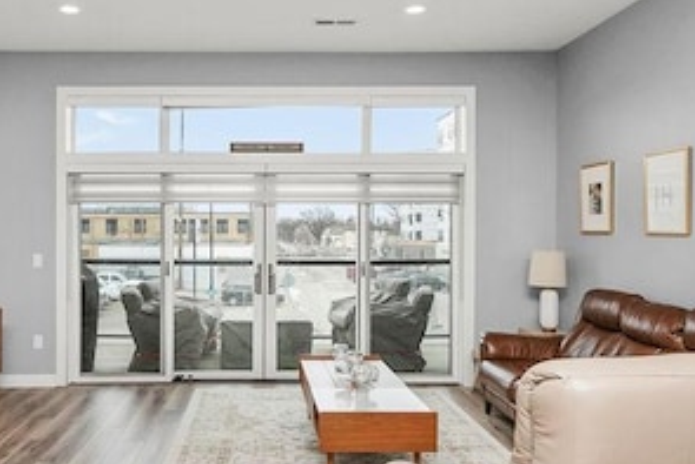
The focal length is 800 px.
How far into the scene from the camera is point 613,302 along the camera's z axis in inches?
221

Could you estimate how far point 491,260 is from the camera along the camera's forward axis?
725 cm

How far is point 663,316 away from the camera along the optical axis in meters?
4.91

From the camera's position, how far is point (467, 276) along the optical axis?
7.22 m

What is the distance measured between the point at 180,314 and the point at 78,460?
277cm

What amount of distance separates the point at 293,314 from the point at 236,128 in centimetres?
175

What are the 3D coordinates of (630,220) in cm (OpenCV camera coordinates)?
(199, -6, 586)

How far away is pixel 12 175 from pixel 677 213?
17.4ft

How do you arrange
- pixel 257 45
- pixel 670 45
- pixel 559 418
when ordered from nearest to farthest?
1. pixel 559 418
2. pixel 670 45
3. pixel 257 45

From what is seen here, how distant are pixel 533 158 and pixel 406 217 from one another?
1.22m

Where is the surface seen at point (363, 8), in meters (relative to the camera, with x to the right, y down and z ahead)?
(0.10, -1.54, 5.87)

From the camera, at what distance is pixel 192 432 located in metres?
5.22

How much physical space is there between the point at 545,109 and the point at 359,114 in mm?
1628

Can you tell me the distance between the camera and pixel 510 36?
22.2 ft

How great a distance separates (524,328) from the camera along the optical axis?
7153 mm

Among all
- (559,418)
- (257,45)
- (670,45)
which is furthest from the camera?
(257,45)

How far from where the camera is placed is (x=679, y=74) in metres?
5.20

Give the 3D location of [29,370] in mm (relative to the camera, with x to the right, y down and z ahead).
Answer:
(-2840, 1241, 6873)

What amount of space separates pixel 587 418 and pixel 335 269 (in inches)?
224

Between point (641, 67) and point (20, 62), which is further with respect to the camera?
point (20, 62)

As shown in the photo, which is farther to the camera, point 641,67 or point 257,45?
point 257,45

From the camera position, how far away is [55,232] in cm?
693

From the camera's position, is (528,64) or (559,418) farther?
(528,64)
